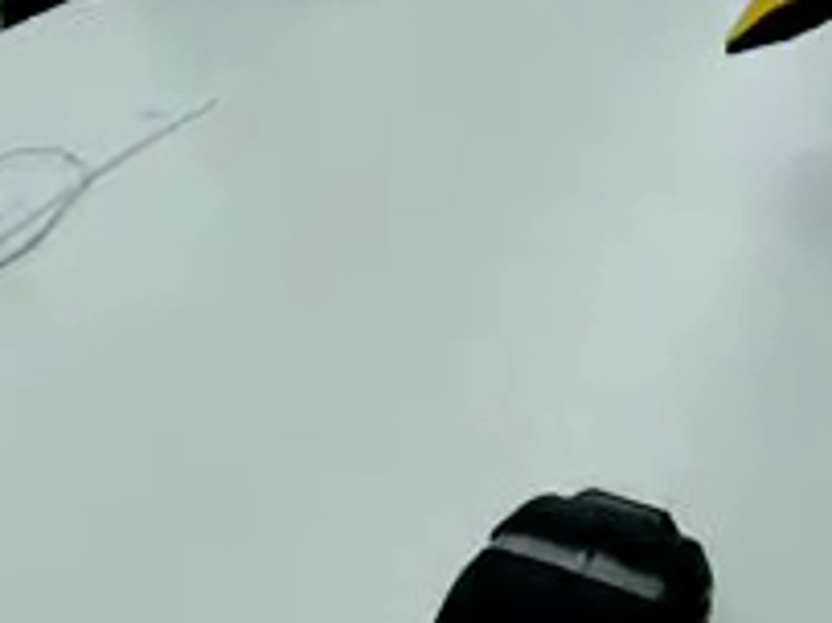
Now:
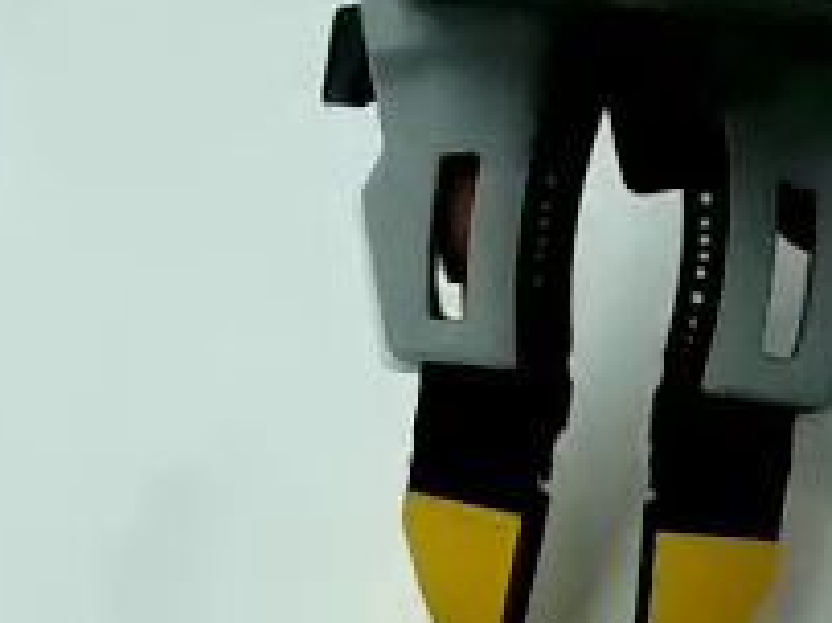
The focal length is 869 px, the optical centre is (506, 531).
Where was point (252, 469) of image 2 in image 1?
[456, 438]
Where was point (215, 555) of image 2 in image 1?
[417, 483]
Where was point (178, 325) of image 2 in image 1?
[420, 337]
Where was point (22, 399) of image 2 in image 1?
[290, 355]
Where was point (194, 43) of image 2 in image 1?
[461, 141]
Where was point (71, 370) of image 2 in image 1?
[333, 346]
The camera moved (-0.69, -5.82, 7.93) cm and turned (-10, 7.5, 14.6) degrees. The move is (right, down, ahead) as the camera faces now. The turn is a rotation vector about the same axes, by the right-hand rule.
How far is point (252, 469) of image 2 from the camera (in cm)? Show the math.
Same point in image 1: (456, 438)
Lens distortion: too large to triangulate
Depth by eye ~ 21.1 cm
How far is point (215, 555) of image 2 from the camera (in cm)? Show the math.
Same point in image 1: (417, 483)
Lens distortion: too large to triangulate
Depth by eye ~ 19.9 cm
